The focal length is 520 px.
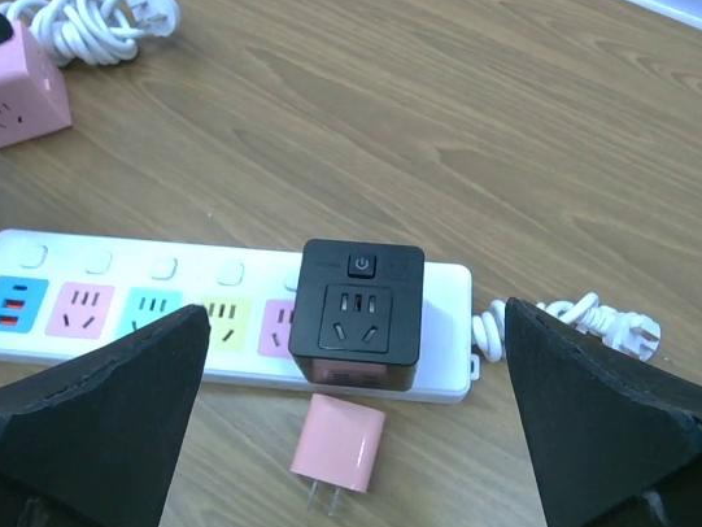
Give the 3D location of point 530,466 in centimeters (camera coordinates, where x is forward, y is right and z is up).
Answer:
(28.4, 10.0, -11.3)

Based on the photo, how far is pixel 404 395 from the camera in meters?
0.29

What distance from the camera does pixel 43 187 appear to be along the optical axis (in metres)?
0.38

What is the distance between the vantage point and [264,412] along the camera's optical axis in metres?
0.30

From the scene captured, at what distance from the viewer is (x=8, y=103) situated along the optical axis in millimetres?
364

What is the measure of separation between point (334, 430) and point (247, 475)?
0.199 ft

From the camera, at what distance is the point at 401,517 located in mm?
278

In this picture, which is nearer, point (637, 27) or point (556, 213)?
point (556, 213)

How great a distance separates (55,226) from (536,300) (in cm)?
33.3

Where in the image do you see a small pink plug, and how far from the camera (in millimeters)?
(339, 443), 270 millimeters

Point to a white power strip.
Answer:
[149, 310]

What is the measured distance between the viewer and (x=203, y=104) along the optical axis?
1.334ft

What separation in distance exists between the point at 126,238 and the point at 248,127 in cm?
12.1

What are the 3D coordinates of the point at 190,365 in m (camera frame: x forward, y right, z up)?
(0.140, -0.043, -0.027)

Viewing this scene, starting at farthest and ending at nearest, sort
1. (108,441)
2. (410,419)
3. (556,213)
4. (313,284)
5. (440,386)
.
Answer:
(556,213) → (410,419) → (440,386) → (313,284) → (108,441)

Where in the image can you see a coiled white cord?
[91,18]

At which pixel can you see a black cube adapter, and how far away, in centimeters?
[358,313], 23.5 centimeters

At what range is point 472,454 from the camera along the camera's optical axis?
288 mm

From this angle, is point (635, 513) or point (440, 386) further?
point (440, 386)

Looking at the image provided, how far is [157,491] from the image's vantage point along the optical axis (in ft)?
0.40

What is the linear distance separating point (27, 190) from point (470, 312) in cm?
32.7
